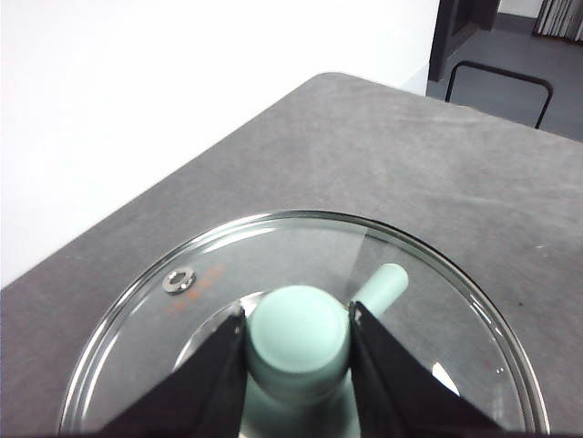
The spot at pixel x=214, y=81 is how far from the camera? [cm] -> around 66.6 centimetres
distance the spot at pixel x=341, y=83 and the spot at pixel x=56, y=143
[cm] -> around 55.3 centimetres
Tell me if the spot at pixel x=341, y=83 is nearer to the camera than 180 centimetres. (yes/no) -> yes
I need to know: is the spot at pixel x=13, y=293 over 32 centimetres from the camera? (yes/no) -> yes
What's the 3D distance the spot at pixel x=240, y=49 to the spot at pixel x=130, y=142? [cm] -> around 24.2 centimetres
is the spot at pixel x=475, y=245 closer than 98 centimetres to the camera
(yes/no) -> yes
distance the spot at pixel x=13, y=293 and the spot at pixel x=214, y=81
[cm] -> around 41.1 centimetres
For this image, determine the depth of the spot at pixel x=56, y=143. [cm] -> around 50.3 centimetres
